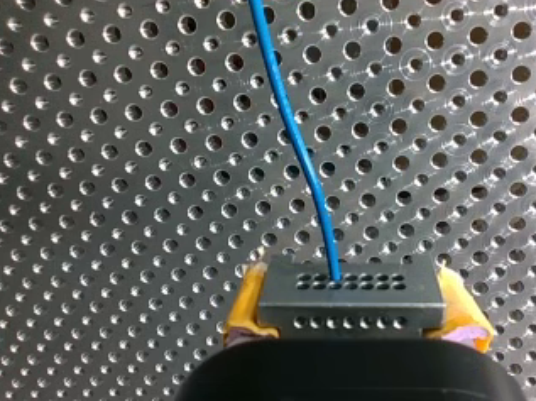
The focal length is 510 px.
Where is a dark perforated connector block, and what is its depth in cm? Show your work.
Location: (384, 303)
Edges: (261, 297), (440, 297)
Span in the image = 440 - 261 = 179 px
Real span ≈ 4.0 cm
Depth = focal length × real span / span in the image = 510 × 4.0 / 179 = 11.4 cm
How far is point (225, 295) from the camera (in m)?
0.315
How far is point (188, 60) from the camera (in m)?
0.260
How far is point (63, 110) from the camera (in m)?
0.277
